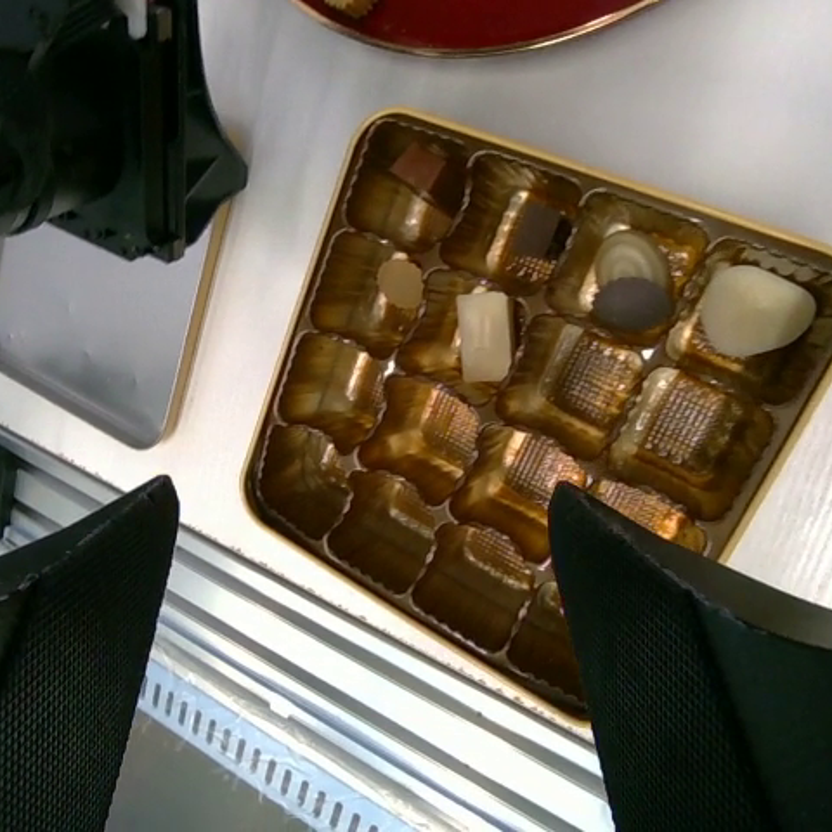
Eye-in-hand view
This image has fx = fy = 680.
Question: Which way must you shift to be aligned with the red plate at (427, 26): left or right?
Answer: right

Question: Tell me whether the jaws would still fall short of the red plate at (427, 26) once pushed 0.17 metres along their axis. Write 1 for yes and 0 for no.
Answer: 1

